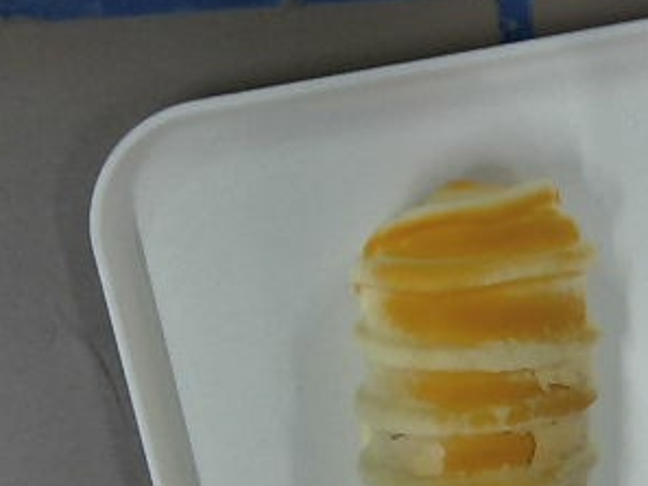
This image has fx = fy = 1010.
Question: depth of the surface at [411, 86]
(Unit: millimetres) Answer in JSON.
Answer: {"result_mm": 279}

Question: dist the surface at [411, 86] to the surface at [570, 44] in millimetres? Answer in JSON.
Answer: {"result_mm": 44}

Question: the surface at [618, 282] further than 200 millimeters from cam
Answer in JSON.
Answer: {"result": true}

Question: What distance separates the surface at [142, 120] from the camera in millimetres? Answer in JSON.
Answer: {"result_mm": 286}

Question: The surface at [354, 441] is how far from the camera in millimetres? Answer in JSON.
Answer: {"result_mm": 298}

